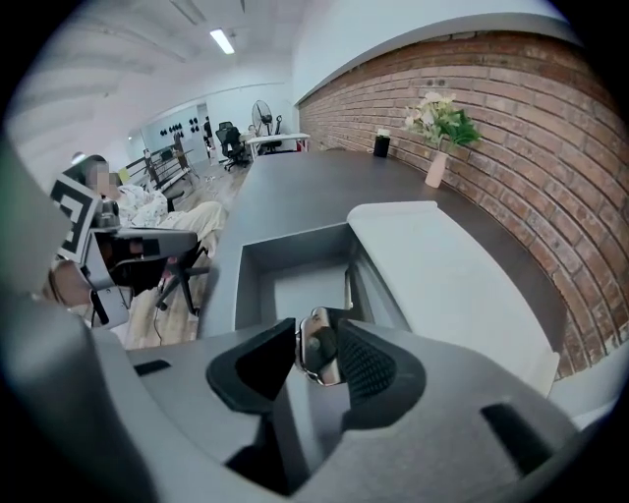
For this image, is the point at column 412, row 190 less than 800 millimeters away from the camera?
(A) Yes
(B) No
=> (A) Yes
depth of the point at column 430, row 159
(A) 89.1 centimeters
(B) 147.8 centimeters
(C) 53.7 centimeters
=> (C) 53.7 centimeters
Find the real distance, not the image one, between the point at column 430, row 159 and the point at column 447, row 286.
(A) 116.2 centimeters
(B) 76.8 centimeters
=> (B) 76.8 centimeters
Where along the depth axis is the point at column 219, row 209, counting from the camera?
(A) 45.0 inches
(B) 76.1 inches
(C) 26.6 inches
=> (C) 26.6 inches
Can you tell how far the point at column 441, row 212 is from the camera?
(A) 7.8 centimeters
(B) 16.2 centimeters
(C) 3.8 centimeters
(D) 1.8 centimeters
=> (B) 16.2 centimeters
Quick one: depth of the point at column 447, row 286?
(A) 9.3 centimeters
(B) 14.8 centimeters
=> (A) 9.3 centimeters
